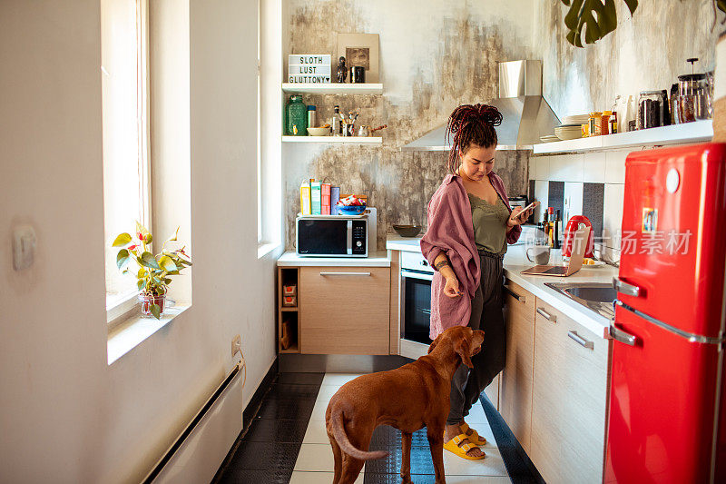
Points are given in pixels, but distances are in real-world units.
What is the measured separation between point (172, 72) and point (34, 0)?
3.11ft

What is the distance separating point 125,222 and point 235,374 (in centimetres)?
93

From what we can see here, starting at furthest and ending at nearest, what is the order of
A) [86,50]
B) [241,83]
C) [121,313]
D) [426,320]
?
[426,320] > [241,83] > [121,313] > [86,50]

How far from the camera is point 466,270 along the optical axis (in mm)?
2637

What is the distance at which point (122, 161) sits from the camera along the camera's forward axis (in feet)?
6.66

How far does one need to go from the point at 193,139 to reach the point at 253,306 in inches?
50.2

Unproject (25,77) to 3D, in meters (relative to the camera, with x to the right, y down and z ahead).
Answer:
(-0.66, -0.32, 1.20)

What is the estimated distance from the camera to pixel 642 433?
5.18ft

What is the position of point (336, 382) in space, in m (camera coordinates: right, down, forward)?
(-0.16, 0.86, 3.76)

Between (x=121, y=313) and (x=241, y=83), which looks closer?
(x=121, y=313)

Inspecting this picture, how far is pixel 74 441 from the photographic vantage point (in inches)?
55.1

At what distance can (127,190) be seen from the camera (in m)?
2.06

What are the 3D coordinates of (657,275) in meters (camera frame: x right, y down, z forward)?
(0.73, 0.08, 1.53)

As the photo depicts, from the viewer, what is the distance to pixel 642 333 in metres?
1.60

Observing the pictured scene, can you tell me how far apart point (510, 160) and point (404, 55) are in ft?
3.41

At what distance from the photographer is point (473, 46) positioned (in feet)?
14.0

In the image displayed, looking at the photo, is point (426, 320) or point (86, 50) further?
point (426, 320)

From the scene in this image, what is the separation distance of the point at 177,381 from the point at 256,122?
172 centimetres

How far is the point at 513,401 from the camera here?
2.77 metres

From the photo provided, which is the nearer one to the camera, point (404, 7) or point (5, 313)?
point (5, 313)

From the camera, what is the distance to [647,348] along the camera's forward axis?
61.7 inches

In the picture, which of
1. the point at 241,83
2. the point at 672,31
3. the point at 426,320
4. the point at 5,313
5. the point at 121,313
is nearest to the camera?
the point at 5,313

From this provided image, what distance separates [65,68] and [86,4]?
0.20 metres
